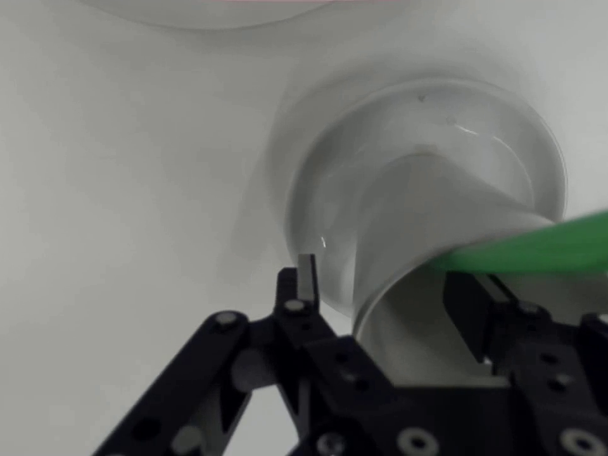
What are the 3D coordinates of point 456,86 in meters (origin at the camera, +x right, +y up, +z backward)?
(0.076, 0.070, -0.231)

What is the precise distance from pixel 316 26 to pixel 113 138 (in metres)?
0.124

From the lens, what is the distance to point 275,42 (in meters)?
0.232

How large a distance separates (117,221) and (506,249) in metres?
0.226

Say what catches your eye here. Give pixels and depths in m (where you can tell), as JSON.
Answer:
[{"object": "cup-shaped white mug", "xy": [413, 206]}, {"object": "round white saucer", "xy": [487, 118], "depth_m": 0.237}]

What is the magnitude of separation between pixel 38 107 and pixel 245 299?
0.160 m

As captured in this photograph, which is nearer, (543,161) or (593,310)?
(593,310)

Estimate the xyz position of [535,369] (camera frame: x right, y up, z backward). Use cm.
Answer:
(4.8, -2.9, -9.6)

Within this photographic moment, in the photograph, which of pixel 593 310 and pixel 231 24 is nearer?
pixel 593 310

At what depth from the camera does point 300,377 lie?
0.363ft

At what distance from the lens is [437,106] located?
235 millimetres

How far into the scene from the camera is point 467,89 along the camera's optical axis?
0.232 metres

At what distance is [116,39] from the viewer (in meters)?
0.233

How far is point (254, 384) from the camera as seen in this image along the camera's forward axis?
0.119 m

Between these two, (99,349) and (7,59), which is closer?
(7,59)

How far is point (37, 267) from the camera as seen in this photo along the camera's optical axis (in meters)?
0.294

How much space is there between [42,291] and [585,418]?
1.024 ft

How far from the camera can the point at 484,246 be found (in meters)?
0.139
